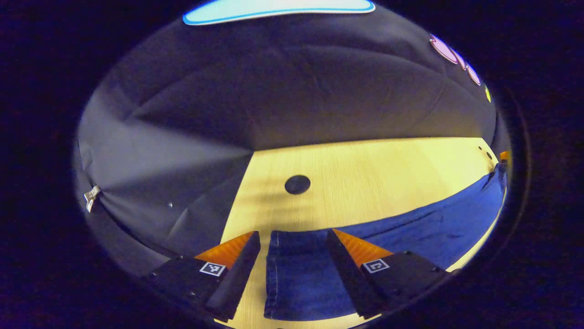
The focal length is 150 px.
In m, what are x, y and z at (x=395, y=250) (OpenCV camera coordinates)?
(0.170, 0.154, 0.155)

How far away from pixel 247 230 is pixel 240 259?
0.583ft

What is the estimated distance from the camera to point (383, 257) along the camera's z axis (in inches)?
2.72

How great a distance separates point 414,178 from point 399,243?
170 mm

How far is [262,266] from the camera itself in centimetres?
19.5

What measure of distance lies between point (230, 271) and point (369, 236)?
0.220 m

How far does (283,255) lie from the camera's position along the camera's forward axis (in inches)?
7.91

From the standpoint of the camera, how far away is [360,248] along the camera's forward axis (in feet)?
0.312

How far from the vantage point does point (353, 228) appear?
0.210 m

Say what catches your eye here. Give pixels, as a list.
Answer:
- pale wooden tabletop (365, 169)

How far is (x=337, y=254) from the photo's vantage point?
10.7 cm

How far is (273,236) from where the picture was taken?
233 mm

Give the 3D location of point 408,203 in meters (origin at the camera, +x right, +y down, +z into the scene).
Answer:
(0.230, 0.080, 0.210)

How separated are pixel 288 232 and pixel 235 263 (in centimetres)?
16.7

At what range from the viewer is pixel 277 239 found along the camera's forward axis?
0.229 m
